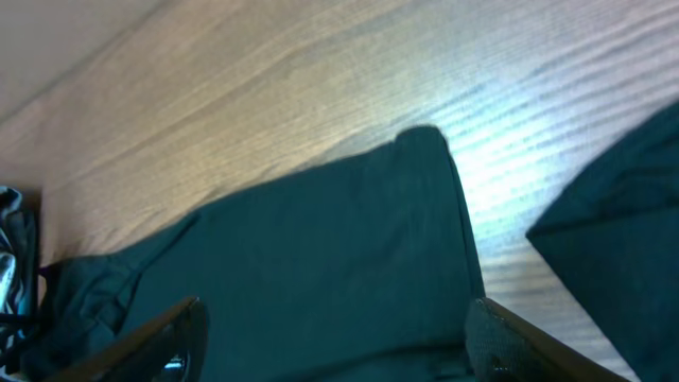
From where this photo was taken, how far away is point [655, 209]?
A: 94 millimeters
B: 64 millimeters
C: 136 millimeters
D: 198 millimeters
D
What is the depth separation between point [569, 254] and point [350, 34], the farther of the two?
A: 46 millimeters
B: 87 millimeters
B
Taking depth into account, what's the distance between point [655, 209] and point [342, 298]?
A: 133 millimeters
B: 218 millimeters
B
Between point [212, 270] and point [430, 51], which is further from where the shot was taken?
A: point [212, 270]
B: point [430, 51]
A
